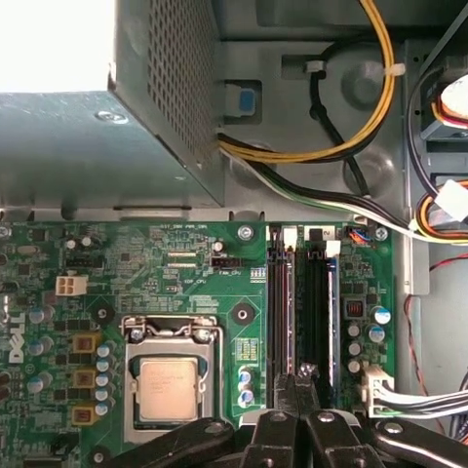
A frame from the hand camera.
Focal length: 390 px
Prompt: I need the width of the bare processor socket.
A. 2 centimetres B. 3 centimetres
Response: B. 3 centimetres

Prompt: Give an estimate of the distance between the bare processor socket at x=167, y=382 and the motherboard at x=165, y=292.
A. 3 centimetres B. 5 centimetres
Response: B. 5 centimetres

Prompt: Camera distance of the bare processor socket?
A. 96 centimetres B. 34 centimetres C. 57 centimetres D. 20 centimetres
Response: D. 20 centimetres

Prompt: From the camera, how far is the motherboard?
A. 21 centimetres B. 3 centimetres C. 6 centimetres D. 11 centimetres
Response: A. 21 centimetres

